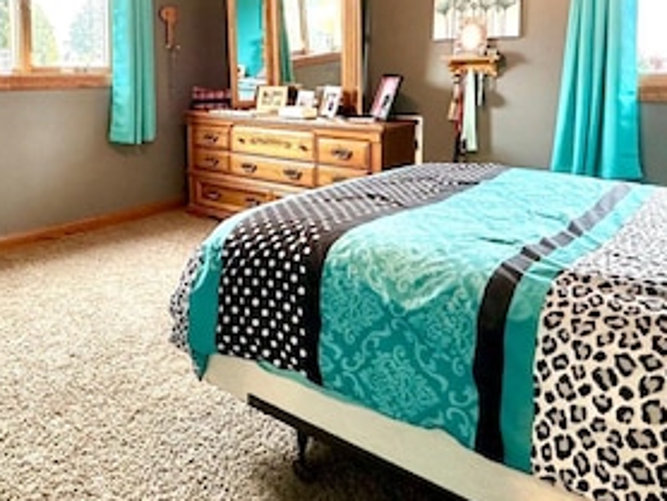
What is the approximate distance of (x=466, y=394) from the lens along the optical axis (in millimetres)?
1455

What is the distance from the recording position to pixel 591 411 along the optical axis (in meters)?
1.34

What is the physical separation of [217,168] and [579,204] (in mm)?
2941

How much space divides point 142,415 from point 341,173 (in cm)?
218

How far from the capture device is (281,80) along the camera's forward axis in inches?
169

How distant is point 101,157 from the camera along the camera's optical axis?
163 inches

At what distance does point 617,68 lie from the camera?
10.5 feet

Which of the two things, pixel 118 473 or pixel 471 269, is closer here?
pixel 471 269

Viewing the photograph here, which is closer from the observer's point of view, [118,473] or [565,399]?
[565,399]

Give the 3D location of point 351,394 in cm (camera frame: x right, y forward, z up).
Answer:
(3, 165, -35)

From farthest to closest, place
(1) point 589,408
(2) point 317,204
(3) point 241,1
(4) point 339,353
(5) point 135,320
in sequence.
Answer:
1. (3) point 241,1
2. (5) point 135,320
3. (2) point 317,204
4. (4) point 339,353
5. (1) point 589,408

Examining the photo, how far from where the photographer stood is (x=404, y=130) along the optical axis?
12.9 ft

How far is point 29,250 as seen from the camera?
369 cm

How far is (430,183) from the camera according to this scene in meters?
2.45

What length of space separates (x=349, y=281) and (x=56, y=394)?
1.32m

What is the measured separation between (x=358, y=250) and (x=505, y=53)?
101 inches

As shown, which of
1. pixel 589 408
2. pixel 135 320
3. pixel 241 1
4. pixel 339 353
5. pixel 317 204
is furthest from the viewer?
pixel 241 1

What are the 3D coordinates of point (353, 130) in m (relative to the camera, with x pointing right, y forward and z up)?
(0.11, 3.77, 0.81)

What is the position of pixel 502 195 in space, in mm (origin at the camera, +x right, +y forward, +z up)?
(612, 2294, 237)

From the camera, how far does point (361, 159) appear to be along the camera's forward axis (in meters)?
3.81

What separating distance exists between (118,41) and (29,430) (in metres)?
2.88

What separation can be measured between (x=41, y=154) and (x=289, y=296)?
2.93 meters

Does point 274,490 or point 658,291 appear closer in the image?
point 658,291
